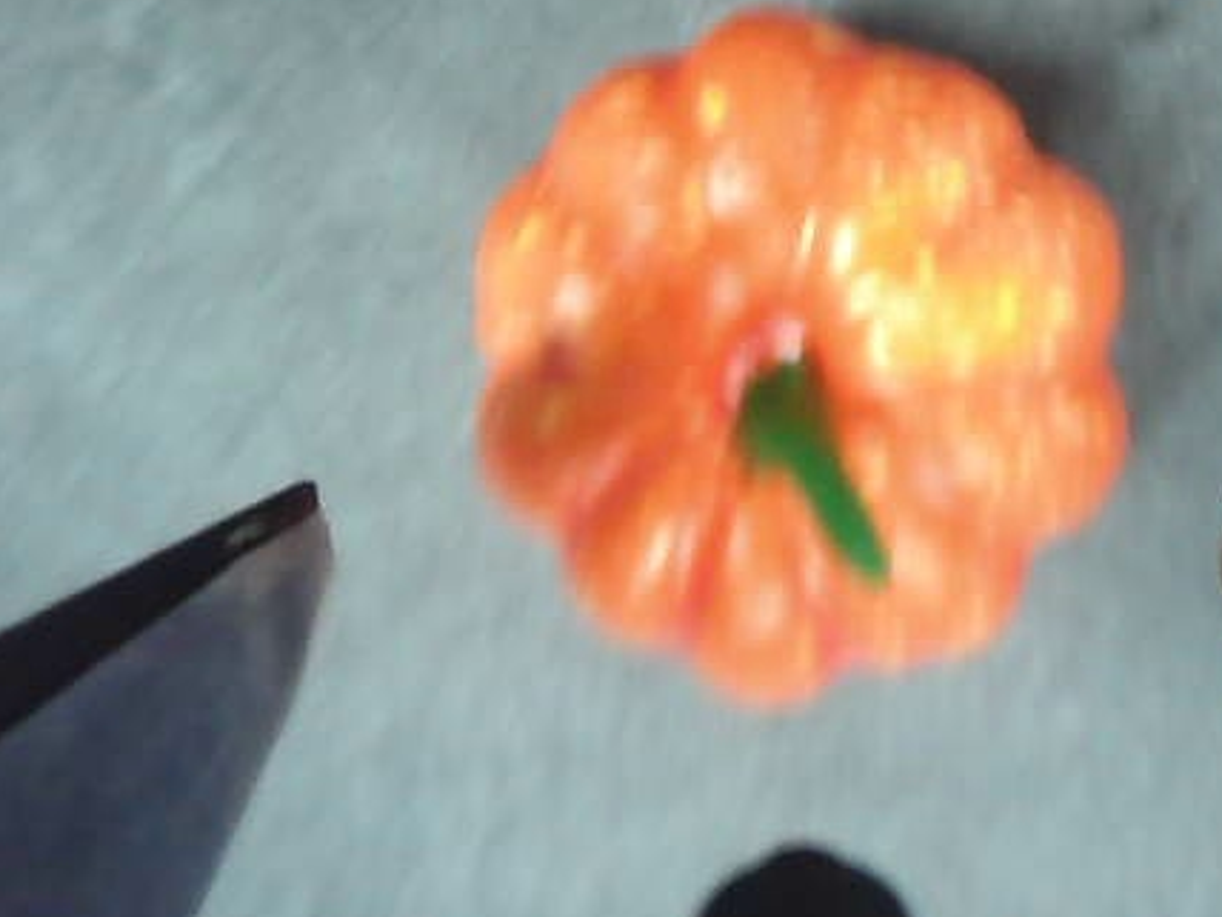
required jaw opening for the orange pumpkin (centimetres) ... 7.5
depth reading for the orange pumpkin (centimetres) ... 14.4
